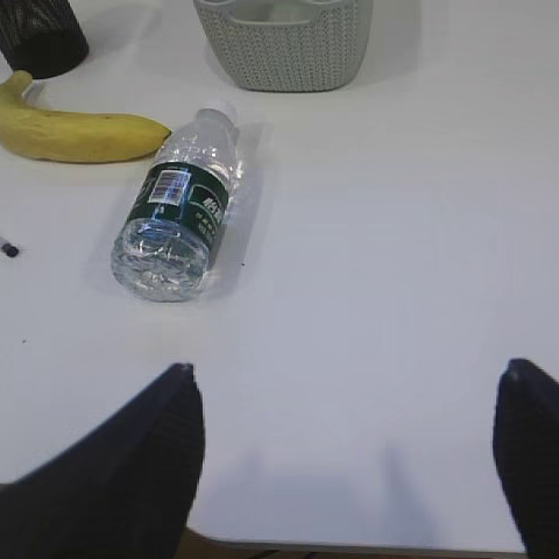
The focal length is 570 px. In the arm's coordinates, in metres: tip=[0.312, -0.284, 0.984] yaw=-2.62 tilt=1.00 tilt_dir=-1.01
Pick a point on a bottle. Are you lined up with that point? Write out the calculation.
Bottle: pixel (182, 204)
Spot straight below the gripper: (366, 526)
Gap right in the picture: about -0.115 m
Gap up in the picture: about 0.194 m
Picture right, in the arm's axes = (cos(yaw), sin(yaw)) = (cos(-2.62), sin(-2.62)) = (-0.867, -0.498)
Picture up, in the arm's axes = (-sin(yaw), cos(yaw)) = (0.498, -0.867)
Move = gap right * picture right + gap up * picture up = -0.115 * (-0.867, -0.498) + 0.194 * (0.498, -0.867) = (0.196, -0.111) m
New position = tip + move = (0.312, -0.284) + (0.196, -0.111) = (0.508, -0.395) m
Distance to move = sqrt(0.196^2 + (-0.111)^2) = 0.225 m
Lined up (within 0.02 m)? 0.225 >= 0.02, so no
